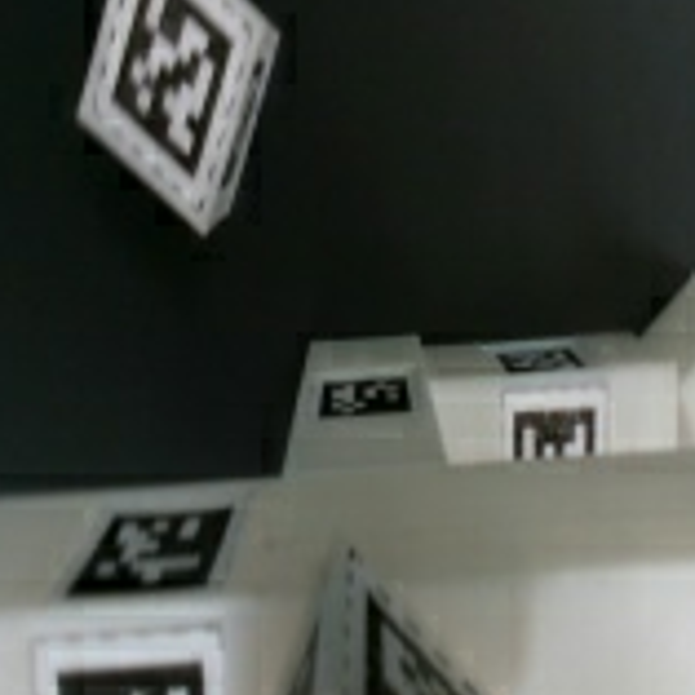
The point at x=316, y=205 — depth?
7.5 inches

Quick check: how far is the point at x=652, y=267 from the point at x=670, y=73?
1.2 inches

what is distance of the point at x=320, y=489 to the camera
4.8 inches

depth from camera for the point at x=652, y=267
7.5 inches

